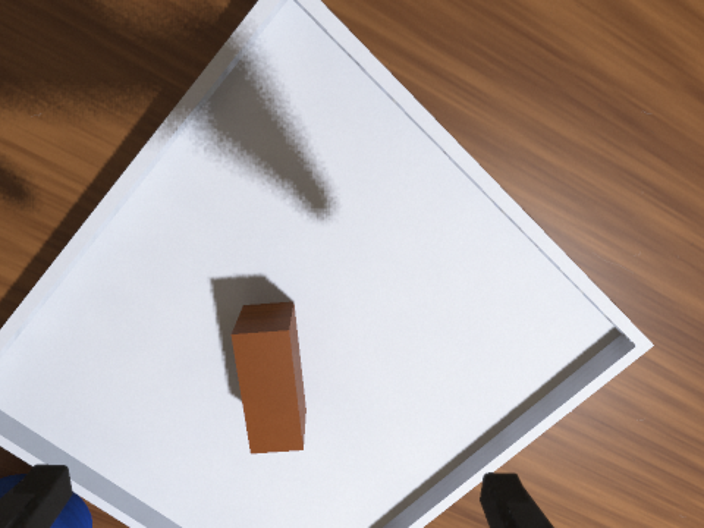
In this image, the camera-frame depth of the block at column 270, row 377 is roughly 0.19 meters.
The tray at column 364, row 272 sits 0.21 meters from the camera.
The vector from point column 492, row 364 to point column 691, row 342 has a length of 0.09 meters.
